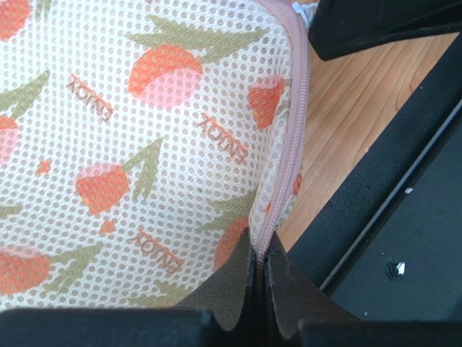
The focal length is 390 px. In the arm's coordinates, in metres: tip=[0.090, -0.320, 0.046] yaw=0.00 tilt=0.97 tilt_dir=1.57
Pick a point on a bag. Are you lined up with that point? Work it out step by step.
Bag: pixel (91, 133)
Going straight down, the gripper lands at: (260, 238)
Offset right in the image ≈ -0.068 m
Offset up in the image ≈ 0.042 m
Image right, in the arm's axes = (cos(yaw), sin(yaw)) = (cos(0.00), sin(0.00)) = (1.000, 0.000)
Image up, in the arm's axes = (-sin(yaw), cos(yaw)) = (0.000, 1.000)
Move = offset right * image right + offset up * image up = -0.068 * (1.000, 0.000) + 0.042 * (0.000, 1.000) = (-0.068, 0.042) m
Target = tip + move = (0.090, -0.320) + (-0.068, 0.042) = (0.022, -0.278) m
Distance to move = sqrt((-0.068)^2 + 0.042^2) = 0.080 m
Lined up (within 0.02 m)? 0.080 >= 0.02, so no
